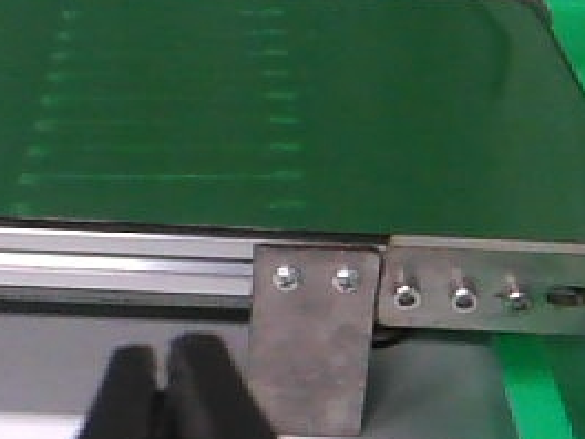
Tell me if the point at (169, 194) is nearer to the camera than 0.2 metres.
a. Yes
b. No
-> b.
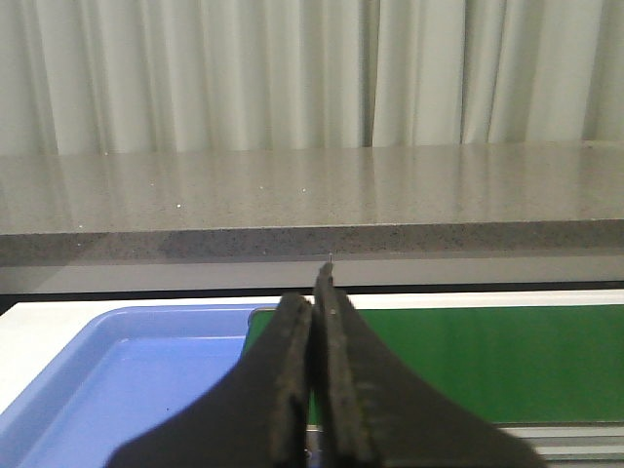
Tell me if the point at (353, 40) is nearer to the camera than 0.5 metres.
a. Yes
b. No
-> b.
